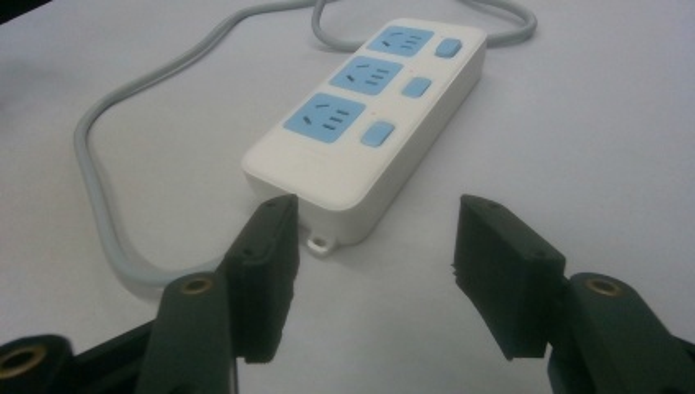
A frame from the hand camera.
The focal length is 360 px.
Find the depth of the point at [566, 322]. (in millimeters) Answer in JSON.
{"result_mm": 65}

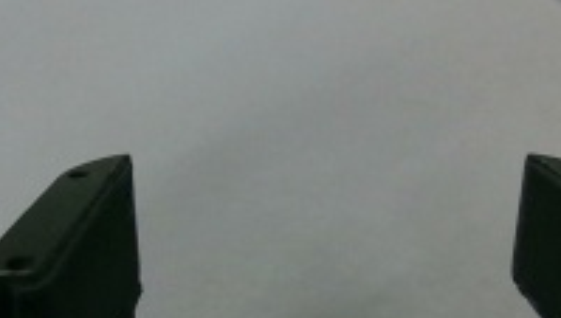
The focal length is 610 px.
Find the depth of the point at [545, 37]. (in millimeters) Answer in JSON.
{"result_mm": 177}

